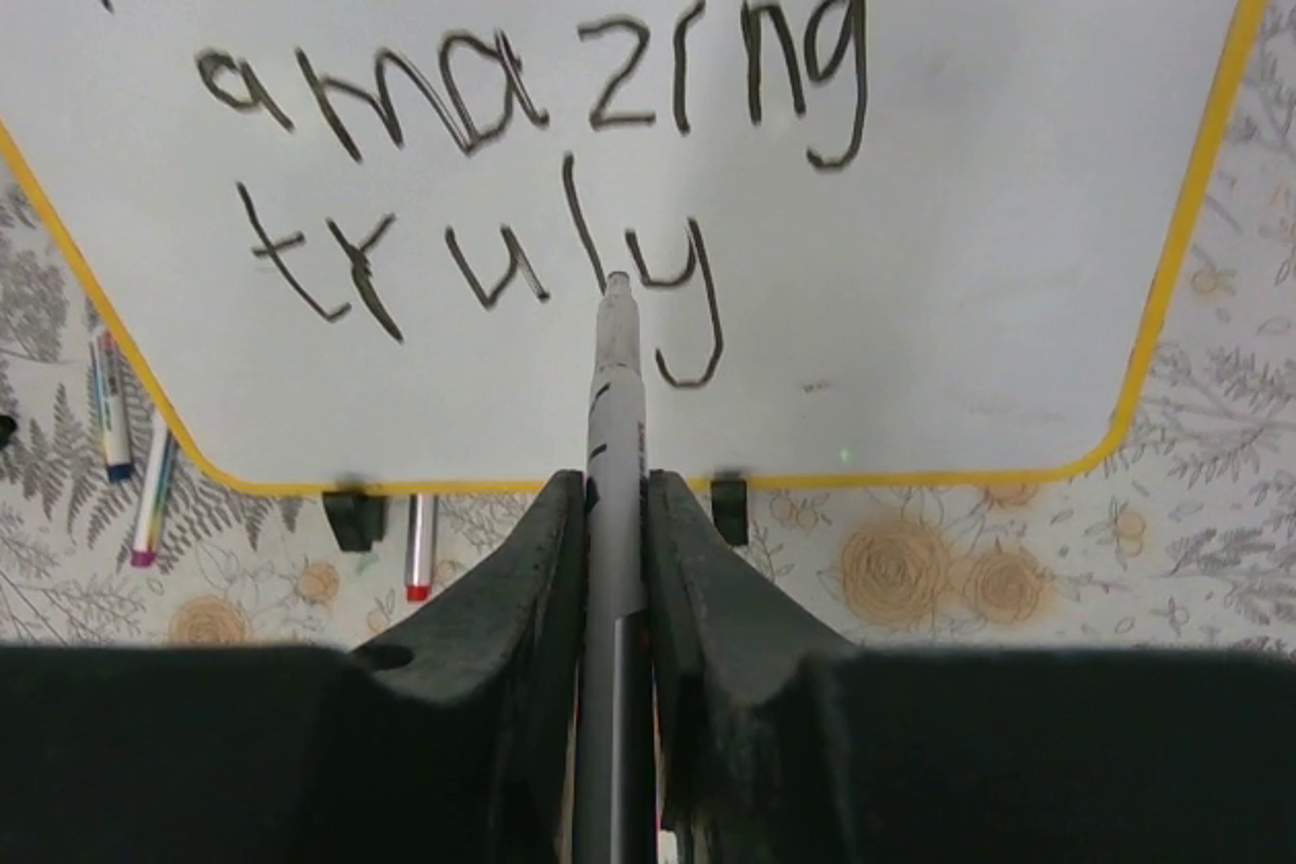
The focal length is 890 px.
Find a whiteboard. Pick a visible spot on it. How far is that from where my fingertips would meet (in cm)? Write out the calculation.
Where the fingertips would meet: pixel (616, 489), depth: about 14.9 cm
Whiteboard: pixel (840, 93), depth: about 23.4 cm
Ahead = object depth - fingertip depth = 23.4 - 14.9 = 8.5 cm
Right of the fingertips: about 5.9 cm
Down from the fingertips: about -9.4 cm
Straight-line distance = sqrt(ahead^2 + right^2 + down^2) = sqrt(8.5^2 + 5.9^2 + (-9.4)^2) = 14.0 cm
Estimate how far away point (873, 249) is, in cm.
26.5
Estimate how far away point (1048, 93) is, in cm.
22.9
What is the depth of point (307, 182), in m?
0.267
